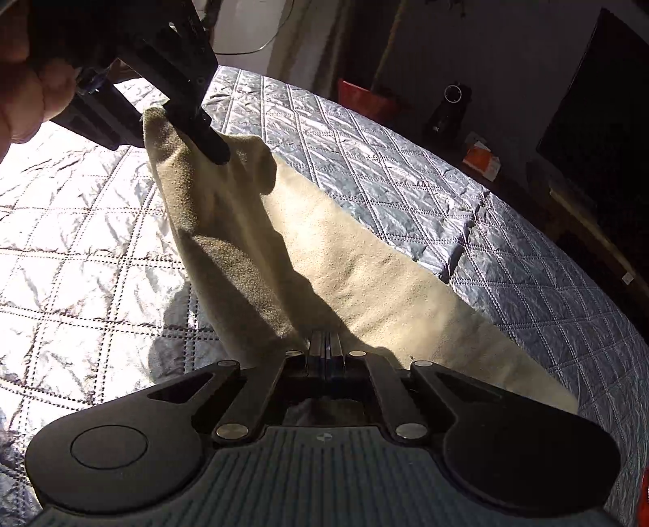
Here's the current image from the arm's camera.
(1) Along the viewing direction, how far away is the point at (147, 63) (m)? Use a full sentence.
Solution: Along the camera's viewing axis, the point at (147, 63) is 0.089 m out.
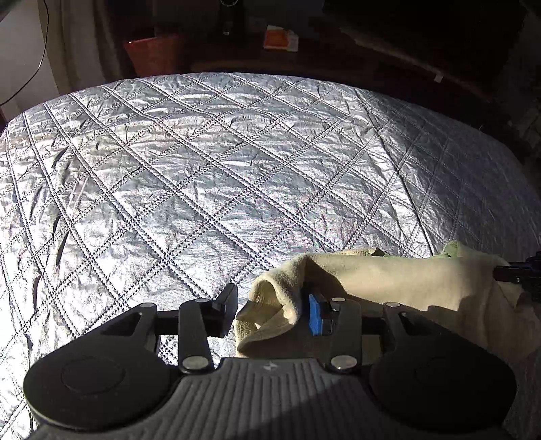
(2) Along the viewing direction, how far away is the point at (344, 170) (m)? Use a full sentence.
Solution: Along the camera's viewing axis, the point at (344, 170) is 0.258 m out.
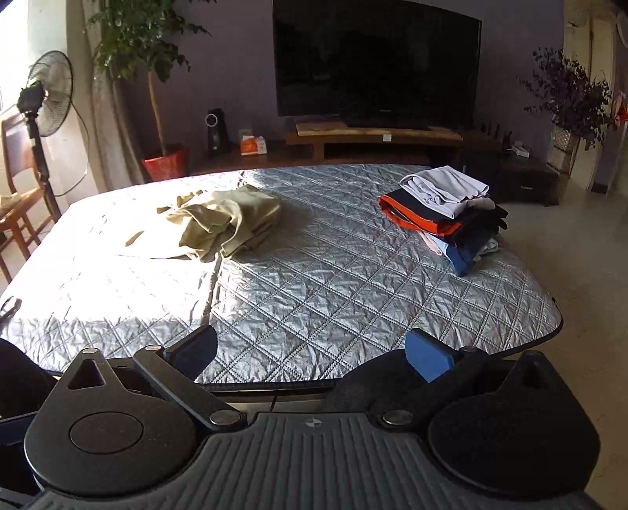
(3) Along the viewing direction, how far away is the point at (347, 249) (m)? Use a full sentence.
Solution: Along the camera's viewing axis, the point at (347, 249) is 0.546 m out.
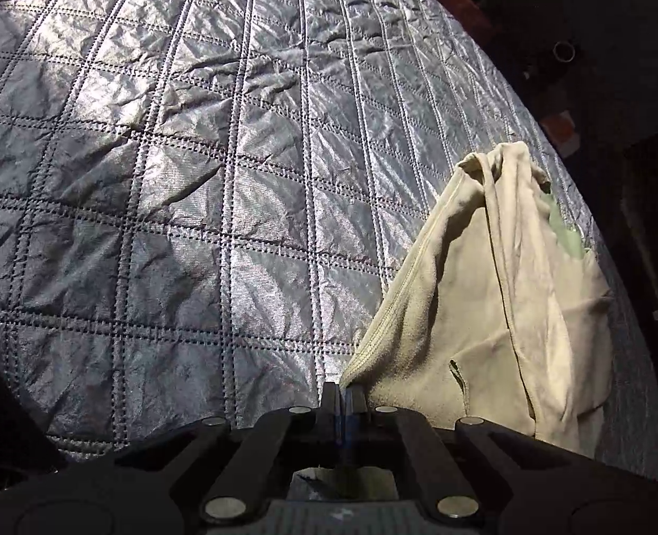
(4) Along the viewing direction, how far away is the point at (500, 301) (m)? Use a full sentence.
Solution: Along the camera's viewing axis, the point at (500, 301) is 0.289 m out.
